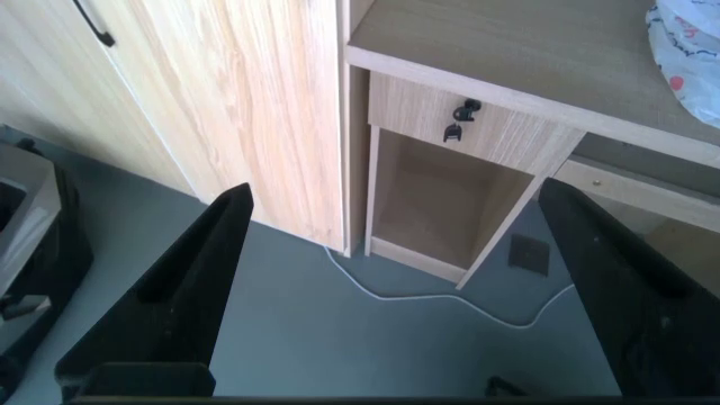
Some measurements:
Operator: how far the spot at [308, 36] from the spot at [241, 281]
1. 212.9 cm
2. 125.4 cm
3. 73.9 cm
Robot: 3. 73.9 cm
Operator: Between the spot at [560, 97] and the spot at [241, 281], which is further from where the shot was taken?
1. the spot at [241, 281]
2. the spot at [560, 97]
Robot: 1. the spot at [241, 281]
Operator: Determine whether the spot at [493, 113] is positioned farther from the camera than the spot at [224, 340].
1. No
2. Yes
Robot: 1. No
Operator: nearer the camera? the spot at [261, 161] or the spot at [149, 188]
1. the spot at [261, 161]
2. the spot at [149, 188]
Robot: 1. the spot at [261, 161]
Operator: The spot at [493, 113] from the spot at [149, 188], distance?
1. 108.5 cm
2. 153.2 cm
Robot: 1. 108.5 cm
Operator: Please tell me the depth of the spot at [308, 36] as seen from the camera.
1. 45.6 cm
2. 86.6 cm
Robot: 1. 45.6 cm
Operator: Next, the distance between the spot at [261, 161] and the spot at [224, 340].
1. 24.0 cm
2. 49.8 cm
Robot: 2. 49.8 cm
